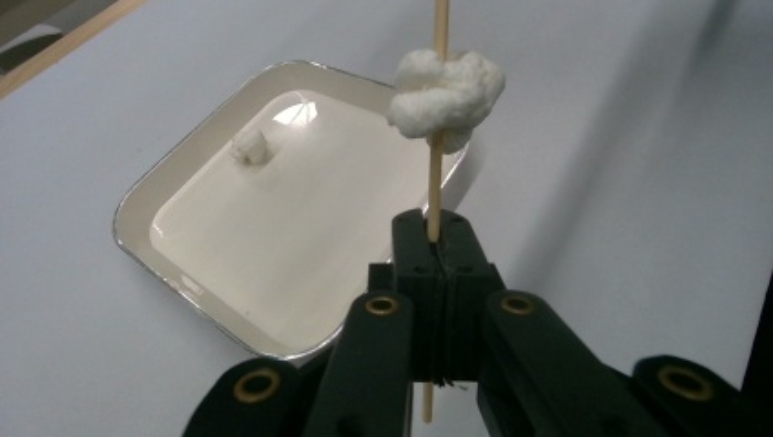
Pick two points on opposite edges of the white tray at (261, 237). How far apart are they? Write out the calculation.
Actual span ≈ 15.0 cm
Opposite edges: (197, 306), (376, 83)
Apparent span = √((376 - 197)² + (306 - 83)²) = 286 px
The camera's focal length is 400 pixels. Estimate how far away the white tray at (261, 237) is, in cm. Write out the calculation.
Distance = focal length × actual span / apparent span = 400 × 15.0 / 286 = 21.0 cm
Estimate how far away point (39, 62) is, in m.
0.416
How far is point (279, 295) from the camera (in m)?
0.184
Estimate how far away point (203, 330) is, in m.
0.183
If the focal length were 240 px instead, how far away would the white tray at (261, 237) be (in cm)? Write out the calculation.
Distance = focal length × actual span / apparent span = 240 × 15.0 / 286 = 12.6 cm
